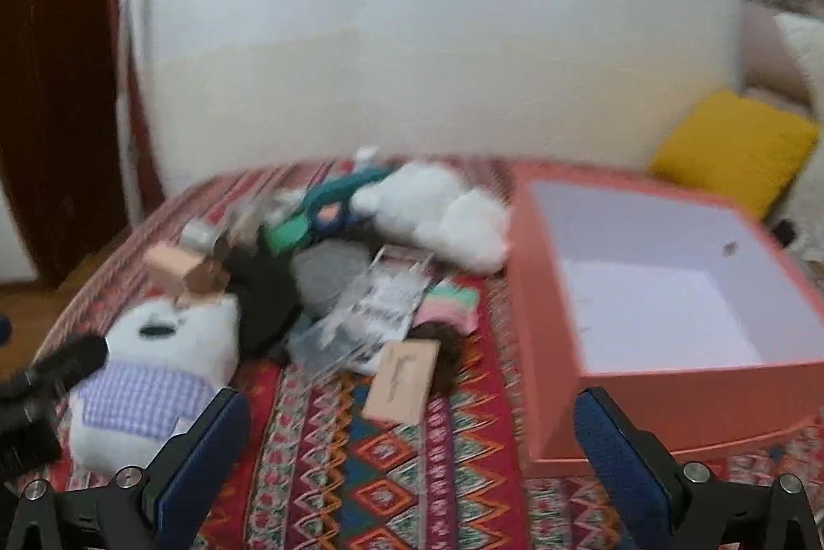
Using clock directions with 12 straight ahead, is the yellow cushion at (737, 148) nearer 3 o'clock or 9 o'clock for someone behind the camera facing the same way?
3 o'clock
Would the centre of the photo get closer to the yellow cushion at (737, 148) if the yellow cushion at (737, 148) were nudged slightly leftward?
yes
